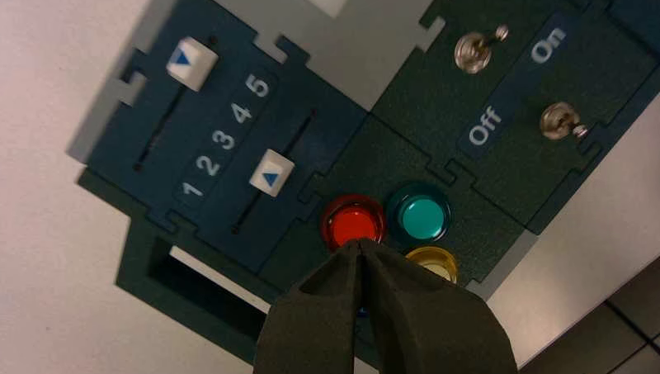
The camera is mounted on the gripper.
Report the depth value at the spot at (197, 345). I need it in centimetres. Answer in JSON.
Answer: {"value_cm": 29.1}
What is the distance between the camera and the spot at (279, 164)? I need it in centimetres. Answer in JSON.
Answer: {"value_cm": 16.2}
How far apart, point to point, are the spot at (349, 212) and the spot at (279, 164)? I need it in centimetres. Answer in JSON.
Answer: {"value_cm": 4.0}
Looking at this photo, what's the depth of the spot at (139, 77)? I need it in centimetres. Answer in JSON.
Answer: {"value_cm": 16.5}
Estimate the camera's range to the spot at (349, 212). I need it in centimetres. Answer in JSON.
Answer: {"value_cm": 17.0}
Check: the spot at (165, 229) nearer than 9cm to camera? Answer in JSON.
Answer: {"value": false}
